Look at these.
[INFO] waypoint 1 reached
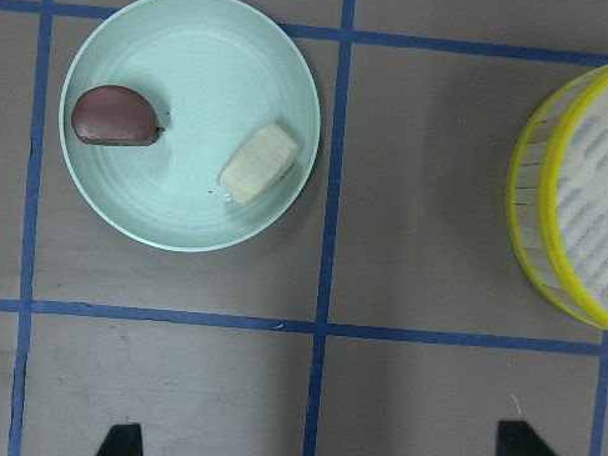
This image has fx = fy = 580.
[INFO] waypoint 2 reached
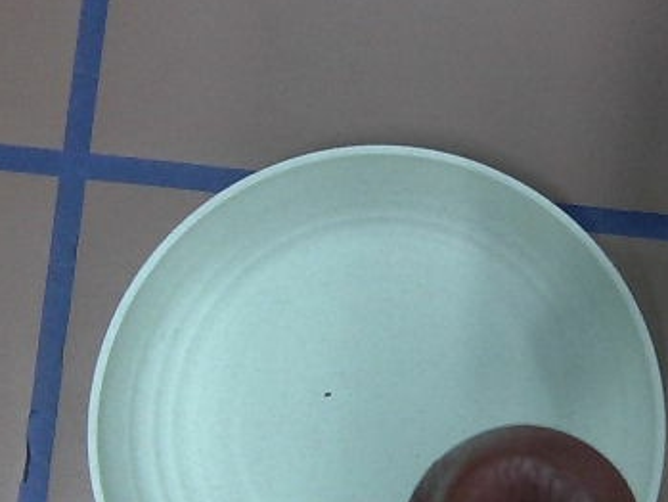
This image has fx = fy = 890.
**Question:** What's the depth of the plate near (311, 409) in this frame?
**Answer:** 329 millimetres

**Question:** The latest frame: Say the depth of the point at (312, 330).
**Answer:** 331 millimetres

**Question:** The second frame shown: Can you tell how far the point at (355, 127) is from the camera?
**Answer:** 339 millimetres

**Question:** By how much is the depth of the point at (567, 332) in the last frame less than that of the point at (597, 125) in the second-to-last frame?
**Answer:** 139 millimetres

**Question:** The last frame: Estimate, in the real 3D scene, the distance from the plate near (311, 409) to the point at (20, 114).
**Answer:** 154 millimetres

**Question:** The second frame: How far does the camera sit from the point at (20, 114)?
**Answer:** 350 millimetres

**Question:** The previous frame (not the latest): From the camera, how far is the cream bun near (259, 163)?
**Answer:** 423 millimetres

